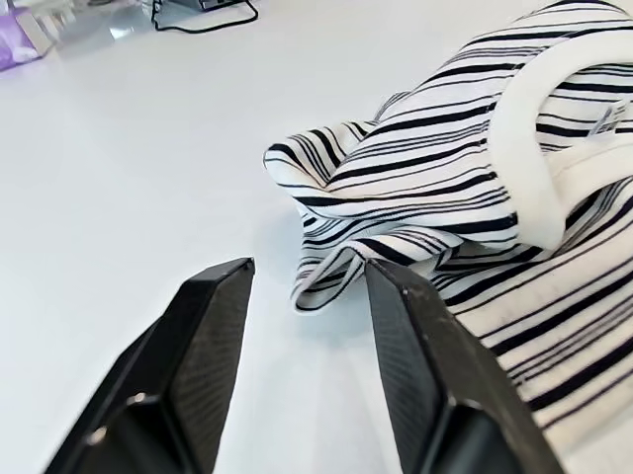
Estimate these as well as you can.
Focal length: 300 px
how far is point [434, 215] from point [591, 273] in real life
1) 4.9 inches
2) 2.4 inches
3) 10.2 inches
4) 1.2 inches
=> 2
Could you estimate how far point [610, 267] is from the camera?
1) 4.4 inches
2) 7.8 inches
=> 1
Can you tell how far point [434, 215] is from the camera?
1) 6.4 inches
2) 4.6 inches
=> 2
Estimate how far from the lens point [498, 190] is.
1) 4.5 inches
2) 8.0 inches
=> 1
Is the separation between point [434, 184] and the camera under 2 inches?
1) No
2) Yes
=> 1
